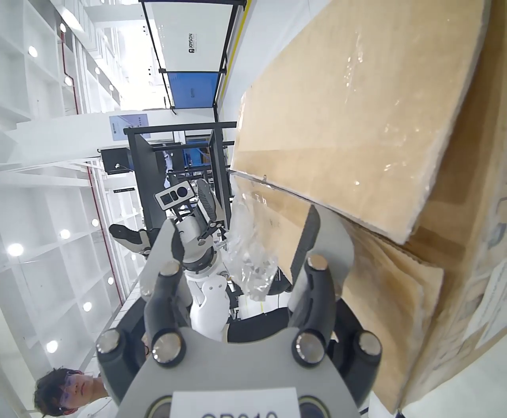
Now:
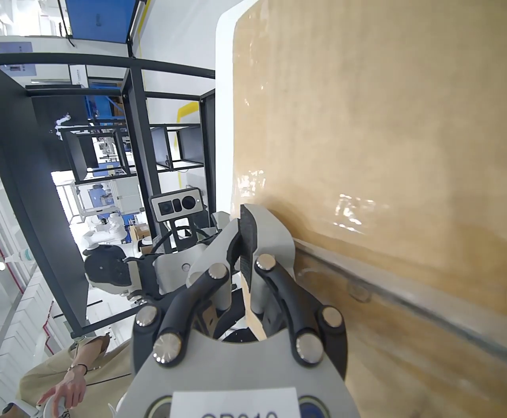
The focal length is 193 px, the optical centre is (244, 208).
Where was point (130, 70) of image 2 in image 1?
[214, 130]
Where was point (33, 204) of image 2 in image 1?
[155, 215]
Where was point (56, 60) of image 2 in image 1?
[174, 129]
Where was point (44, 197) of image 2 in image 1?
[160, 213]
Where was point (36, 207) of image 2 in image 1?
[156, 218]
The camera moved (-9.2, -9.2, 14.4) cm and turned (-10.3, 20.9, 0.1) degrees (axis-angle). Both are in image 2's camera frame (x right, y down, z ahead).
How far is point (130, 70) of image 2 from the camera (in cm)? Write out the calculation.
Match in image 1: (214, 130)
Lens distortion: too large to triangulate
Depth by eye ≈ 48.4 cm
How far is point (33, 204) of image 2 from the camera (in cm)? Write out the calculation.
Match in image 1: (155, 215)
Lens distortion: too large to triangulate
Depth by eye ≈ 50.7 cm
